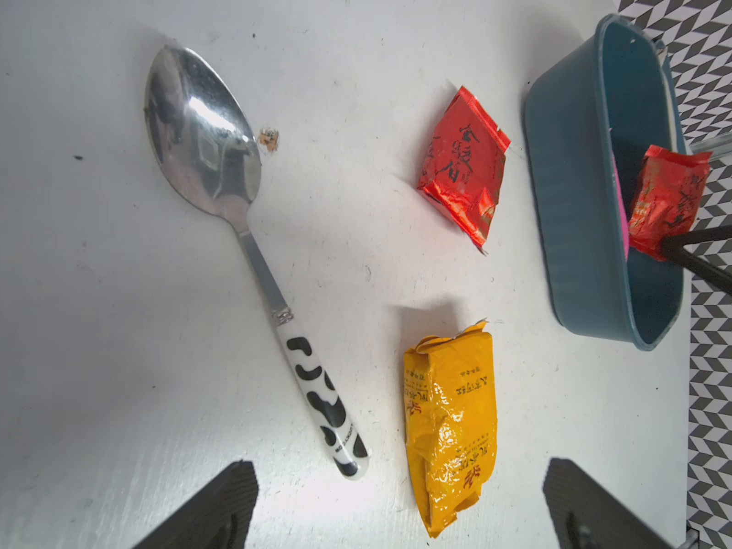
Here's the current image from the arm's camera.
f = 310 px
From the viewpoint of this photo, the yellow tea bag located at (x=449, y=428) is 6.6 in away.
The red tea bag located at (x=666, y=199) and the yellow tea bag located at (x=449, y=428) are 12.0 in apart.
Relative to the camera, the point at (x=389, y=175) sits at a depth of 7.2 in.
The camera is separated from the red tea bag located at (x=666, y=199) by 11.4 in.
In camera coordinates, the point at (x=304, y=153) has a depth of 6.0 in.
The spoon located at (x=214, y=157) lies at a distance from the point at (x=251, y=247) of about 1.4 in.
